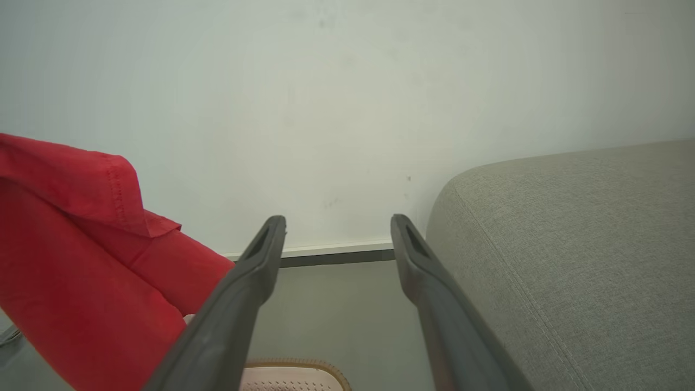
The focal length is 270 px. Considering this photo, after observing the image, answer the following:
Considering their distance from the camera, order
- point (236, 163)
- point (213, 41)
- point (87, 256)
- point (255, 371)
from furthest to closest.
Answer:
point (236, 163) > point (213, 41) > point (255, 371) > point (87, 256)

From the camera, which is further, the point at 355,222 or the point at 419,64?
the point at 355,222

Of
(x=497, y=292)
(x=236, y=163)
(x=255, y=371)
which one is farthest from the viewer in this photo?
(x=236, y=163)

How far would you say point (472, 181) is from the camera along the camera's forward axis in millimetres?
423

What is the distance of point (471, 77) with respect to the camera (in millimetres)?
505

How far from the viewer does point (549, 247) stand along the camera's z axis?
0.891 feet

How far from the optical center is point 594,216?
281 mm

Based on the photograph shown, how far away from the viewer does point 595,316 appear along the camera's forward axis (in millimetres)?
207

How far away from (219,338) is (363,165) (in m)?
0.572

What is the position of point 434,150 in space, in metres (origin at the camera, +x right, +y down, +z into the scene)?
(0.189, -0.142, 0.585)

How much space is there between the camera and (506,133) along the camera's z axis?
0.557m

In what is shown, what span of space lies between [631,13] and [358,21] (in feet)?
1.612

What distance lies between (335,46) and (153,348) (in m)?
0.528

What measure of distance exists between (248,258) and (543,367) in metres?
0.260

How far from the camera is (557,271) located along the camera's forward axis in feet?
0.818

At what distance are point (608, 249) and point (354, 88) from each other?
0.469 metres

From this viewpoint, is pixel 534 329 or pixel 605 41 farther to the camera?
pixel 605 41

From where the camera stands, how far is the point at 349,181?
2.081ft

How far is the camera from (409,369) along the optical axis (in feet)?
1.662

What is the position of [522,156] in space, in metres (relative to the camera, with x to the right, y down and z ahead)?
(0.385, -0.129, 0.580)

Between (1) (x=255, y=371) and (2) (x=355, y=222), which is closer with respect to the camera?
(1) (x=255, y=371)

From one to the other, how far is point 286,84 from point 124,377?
1.693 feet

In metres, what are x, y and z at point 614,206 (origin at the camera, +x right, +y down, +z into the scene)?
(0.300, -0.008, 0.285)
